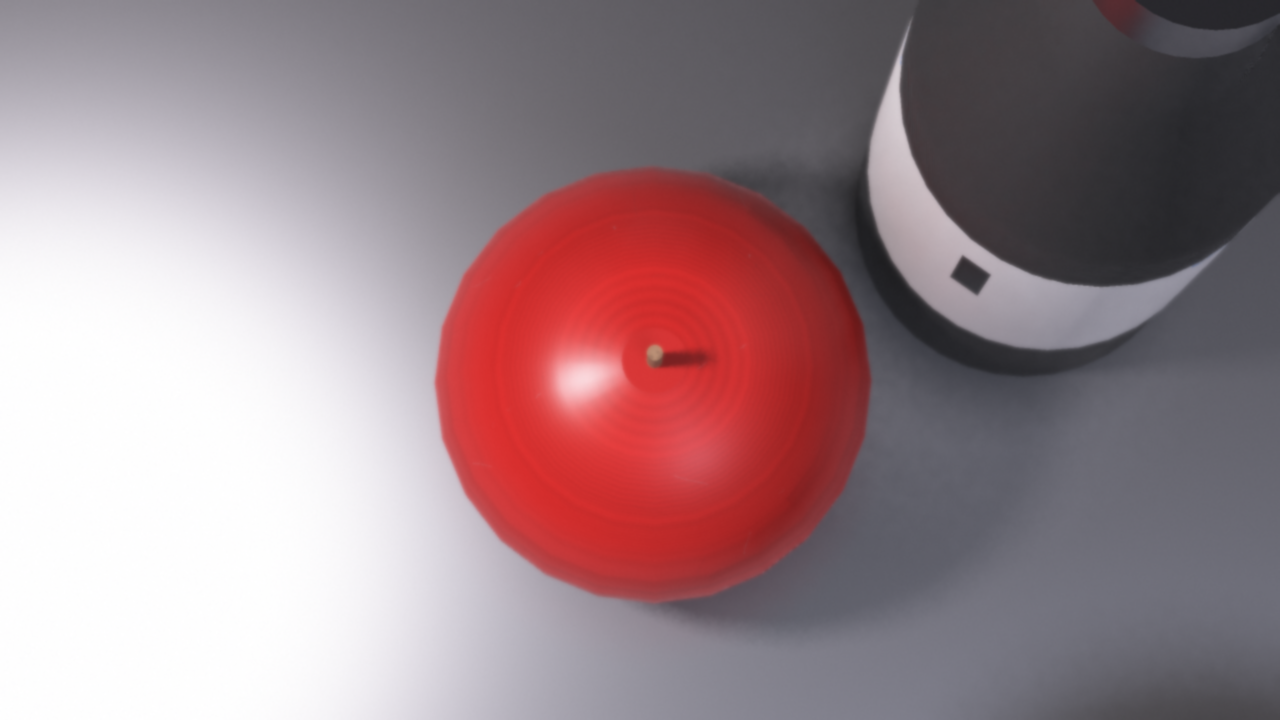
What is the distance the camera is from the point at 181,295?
27.70 inches

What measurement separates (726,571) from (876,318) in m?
0.07

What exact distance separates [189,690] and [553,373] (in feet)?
0.34

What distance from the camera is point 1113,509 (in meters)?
0.70

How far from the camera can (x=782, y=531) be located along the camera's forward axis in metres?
0.65

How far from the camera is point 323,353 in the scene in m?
0.70

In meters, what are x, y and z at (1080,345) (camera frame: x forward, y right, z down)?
(0.660, 0.074, -0.002)

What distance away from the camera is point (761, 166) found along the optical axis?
707 millimetres

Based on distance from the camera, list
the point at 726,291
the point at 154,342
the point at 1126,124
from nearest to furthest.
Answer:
the point at 1126,124
the point at 726,291
the point at 154,342

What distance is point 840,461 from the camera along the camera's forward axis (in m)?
0.65

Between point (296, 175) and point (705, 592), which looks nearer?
point (705, 592)

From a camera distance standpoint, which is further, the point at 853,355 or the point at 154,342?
the point at 154,342

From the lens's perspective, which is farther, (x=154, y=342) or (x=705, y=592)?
(x=154, y=342)

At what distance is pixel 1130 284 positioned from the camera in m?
0.59

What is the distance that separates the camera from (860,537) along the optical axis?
699 mm

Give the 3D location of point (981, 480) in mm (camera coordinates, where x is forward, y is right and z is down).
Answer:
(700, 61, 21)

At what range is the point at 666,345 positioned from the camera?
0.63 metres

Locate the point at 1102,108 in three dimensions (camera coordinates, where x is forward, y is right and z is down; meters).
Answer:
(0.529, 0.062, -0.034)

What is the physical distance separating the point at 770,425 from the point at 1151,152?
0.12m

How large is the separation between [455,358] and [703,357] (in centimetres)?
4.4

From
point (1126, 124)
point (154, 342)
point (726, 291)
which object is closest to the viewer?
point (1126, 124)

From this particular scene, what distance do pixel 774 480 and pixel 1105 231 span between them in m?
0.10

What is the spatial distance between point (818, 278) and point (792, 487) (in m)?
0.04
